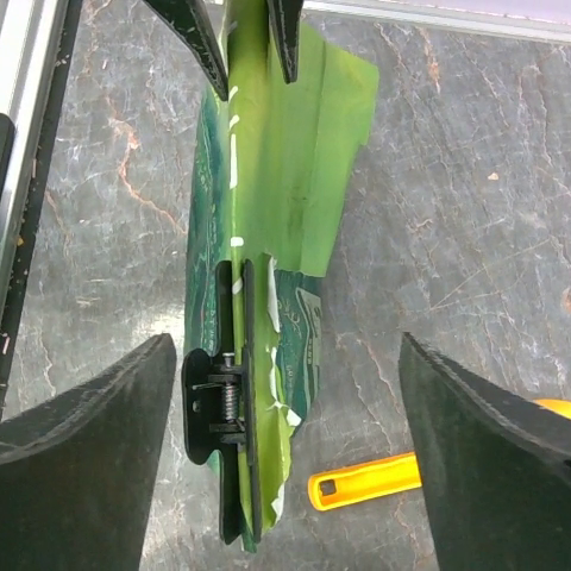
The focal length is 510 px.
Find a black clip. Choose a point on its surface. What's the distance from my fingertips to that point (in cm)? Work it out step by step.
Where the fingertips would meet: at (285, 347), depth ≈ 14.9 cm
Black clip: at (219, 391), depth ≈ 17.1 cm
Ahead = object depth − fingertip depth = 17.1 − 14.9 = 2.2 cm
Right of the fingertips ≈ -2.3 cm
Down from the fingertips ≈ 1.8 cm
Total distance = √(ahead² + right² + down²) = √(2.2² + (-2.3)² + 1.8²) = 3.7 cm
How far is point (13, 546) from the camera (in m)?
0.064
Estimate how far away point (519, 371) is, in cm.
40.9
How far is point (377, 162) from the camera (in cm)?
44.3
